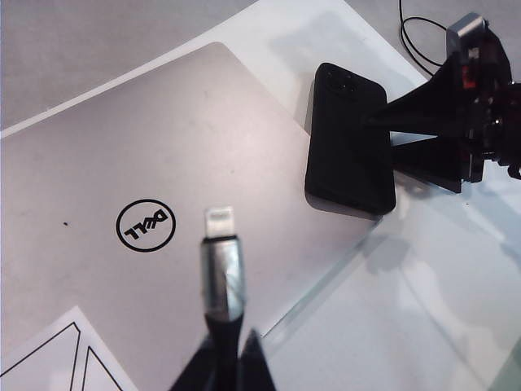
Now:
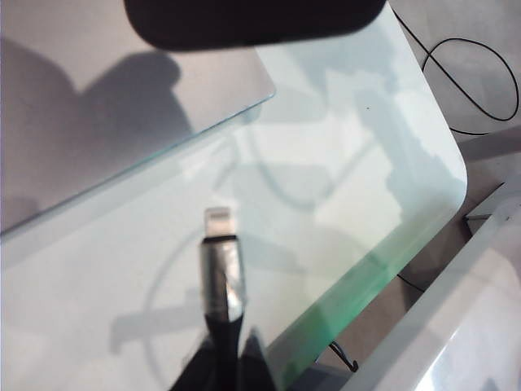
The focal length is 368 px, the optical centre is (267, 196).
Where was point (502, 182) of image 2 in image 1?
out of view
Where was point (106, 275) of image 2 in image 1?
out of view
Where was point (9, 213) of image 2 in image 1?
hidden
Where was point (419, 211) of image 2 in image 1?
out of view
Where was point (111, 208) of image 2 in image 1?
[275, 349]
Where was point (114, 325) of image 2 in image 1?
out of view
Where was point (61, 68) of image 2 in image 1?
hidden
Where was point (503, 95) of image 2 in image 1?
out of view
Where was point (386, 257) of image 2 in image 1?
out of view
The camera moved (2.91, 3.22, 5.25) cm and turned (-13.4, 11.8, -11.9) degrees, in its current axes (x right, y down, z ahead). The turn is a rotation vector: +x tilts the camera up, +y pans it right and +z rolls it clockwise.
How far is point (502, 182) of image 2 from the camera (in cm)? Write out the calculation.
In image 1: out of view, so can't triangulate
Depth: about 167.6 cm
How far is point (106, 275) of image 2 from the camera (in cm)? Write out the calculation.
In image 1: out of view, so can't triangulate
Depth: about 22.2 cm
